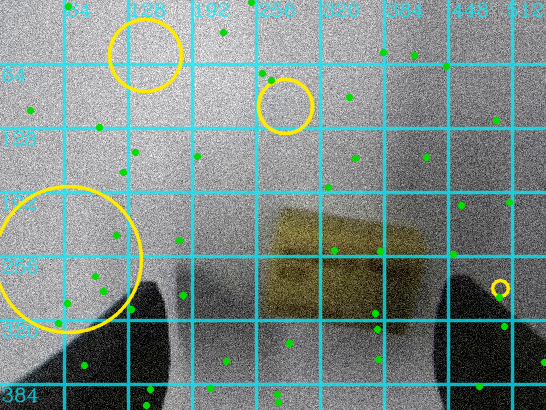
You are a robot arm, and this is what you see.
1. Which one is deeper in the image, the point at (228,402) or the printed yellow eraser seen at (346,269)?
point at (228,402)
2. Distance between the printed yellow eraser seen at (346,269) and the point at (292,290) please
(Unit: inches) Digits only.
0.5
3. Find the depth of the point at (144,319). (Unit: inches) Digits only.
4.1
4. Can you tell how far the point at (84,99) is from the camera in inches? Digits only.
4.5
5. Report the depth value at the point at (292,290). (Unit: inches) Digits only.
4.5
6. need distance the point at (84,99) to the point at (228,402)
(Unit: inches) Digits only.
3.0
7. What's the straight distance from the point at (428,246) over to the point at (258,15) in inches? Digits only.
2.3
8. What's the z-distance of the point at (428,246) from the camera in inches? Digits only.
4.8
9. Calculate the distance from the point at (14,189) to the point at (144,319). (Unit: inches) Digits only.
1.7
